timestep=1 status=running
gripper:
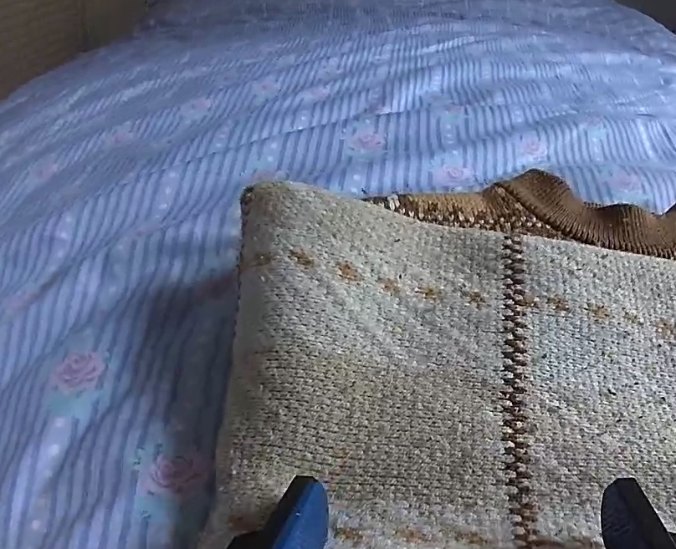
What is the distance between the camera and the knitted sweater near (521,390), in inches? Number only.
5.2

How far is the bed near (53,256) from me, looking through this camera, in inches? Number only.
9.3

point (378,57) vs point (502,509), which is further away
point (378,57)

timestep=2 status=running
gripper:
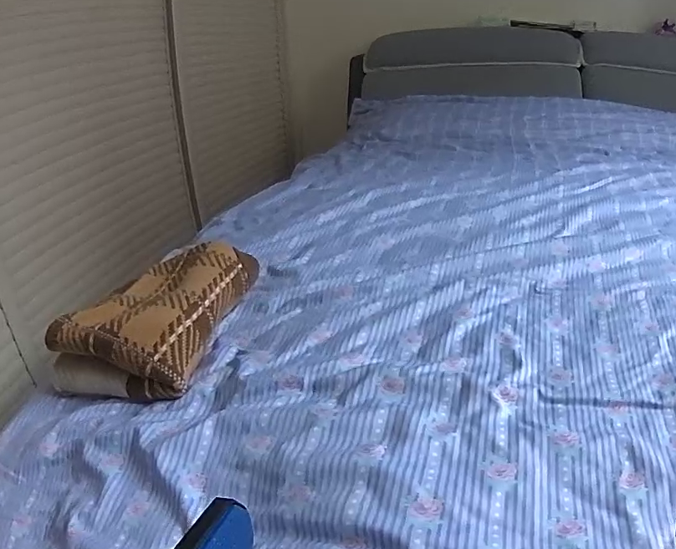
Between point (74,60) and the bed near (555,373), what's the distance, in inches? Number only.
56.4

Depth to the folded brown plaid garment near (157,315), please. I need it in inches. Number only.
20.8

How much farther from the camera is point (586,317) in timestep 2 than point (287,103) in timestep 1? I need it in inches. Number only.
4.5

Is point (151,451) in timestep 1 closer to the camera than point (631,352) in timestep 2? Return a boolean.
True

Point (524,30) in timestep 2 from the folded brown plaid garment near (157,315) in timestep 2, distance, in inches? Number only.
77.4

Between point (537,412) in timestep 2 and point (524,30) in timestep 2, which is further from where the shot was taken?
point (524,30) in timestep 2

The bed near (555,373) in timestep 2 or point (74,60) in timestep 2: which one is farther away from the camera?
point (74,60) in timestep 2

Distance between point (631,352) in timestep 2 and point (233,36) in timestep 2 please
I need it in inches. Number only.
80.0

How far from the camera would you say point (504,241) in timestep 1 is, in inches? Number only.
6.8

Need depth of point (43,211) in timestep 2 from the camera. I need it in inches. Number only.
46.4

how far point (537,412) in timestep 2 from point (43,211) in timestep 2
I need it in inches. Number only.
49.8

